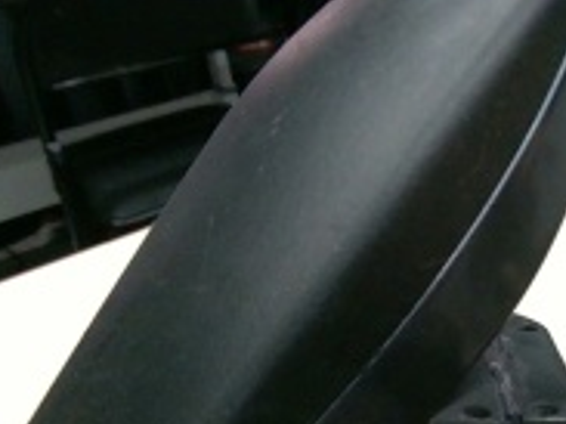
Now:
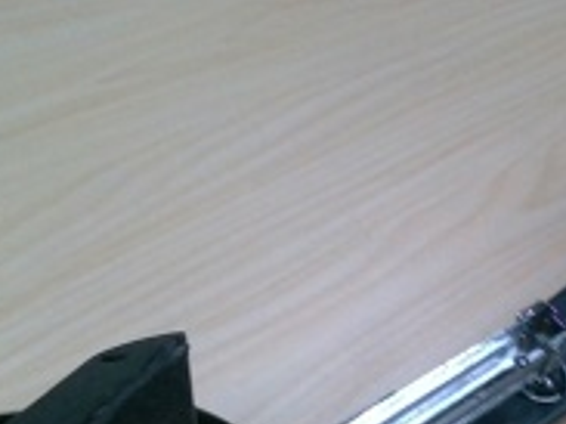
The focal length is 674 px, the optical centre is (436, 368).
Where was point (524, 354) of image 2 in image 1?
out of view
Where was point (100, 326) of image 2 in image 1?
out of view
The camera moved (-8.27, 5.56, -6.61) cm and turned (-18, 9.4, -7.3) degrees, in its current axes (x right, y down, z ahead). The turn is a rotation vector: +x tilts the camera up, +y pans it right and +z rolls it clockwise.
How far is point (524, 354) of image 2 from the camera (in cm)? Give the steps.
In image 1: out of view, so can't triangulate
Estimated depth: about 22.6 cm
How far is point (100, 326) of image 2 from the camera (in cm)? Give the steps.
In image 1: out of view, so can't triangulate
Estimated depth: about 25.4 cm
